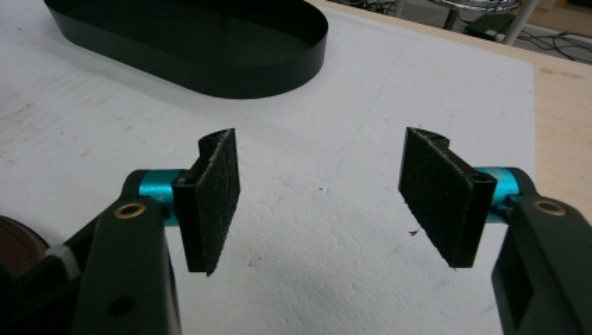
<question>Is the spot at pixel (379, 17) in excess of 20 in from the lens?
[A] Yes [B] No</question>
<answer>B</answer>
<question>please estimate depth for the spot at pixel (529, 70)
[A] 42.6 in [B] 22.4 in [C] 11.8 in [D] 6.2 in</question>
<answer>C</answer>
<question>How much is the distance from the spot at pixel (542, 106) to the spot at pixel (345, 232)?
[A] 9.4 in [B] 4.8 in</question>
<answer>A</answer>
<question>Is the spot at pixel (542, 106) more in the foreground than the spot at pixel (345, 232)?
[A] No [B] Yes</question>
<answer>A</answer>
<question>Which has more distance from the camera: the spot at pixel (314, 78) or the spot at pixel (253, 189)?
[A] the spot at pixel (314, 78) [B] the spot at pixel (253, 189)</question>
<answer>A</answer>
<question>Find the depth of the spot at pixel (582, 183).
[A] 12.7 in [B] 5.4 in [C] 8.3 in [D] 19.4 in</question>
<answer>C</answer>
